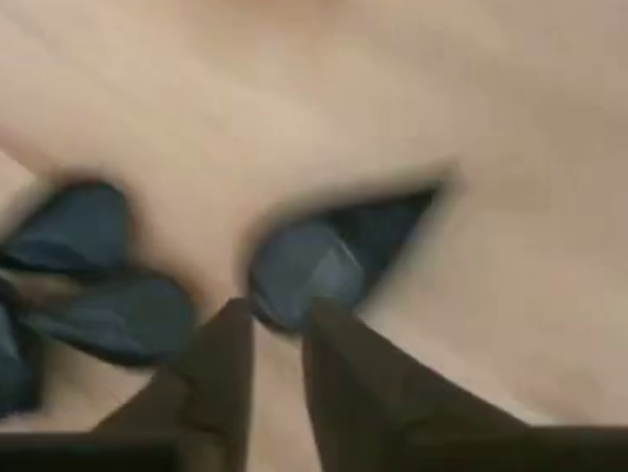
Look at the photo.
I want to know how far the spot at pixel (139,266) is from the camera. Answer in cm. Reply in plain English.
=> In this image, the depth of the spot at pixel (139,266) is roughly 24.1cm.
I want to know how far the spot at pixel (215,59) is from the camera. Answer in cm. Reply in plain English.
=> In this image, the depth of the spot at pixel (215,59) is roughly 21.6cm.
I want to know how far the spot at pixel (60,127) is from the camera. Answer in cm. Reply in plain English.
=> In this image, the depth of the spot at pixel (60,127) is roughly 25.0cm.
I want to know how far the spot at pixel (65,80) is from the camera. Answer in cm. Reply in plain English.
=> In this image, the depth of the spot at pixel (65,80) is roughly 24.5cm.
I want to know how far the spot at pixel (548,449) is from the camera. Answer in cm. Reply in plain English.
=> In this image, the depth of the spot at pixel (548,449) is roughly 4.1cm.
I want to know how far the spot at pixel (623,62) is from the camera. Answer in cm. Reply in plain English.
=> In this image, the depth of the spot at pixel (623,62) is roughly 17.2cm.
